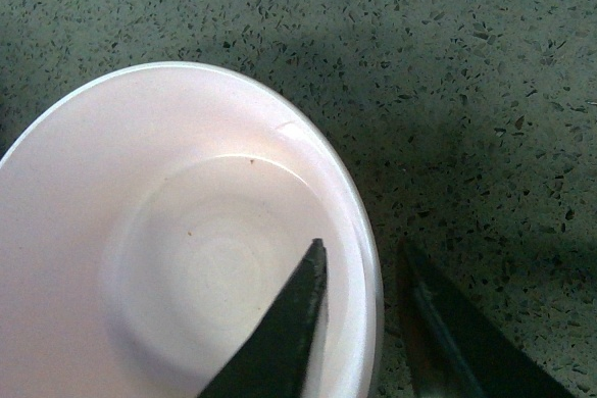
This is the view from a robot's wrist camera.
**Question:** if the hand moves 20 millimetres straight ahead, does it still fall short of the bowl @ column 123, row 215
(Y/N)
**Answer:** Y.

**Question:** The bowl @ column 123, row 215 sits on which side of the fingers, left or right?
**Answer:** Left, no doubt.

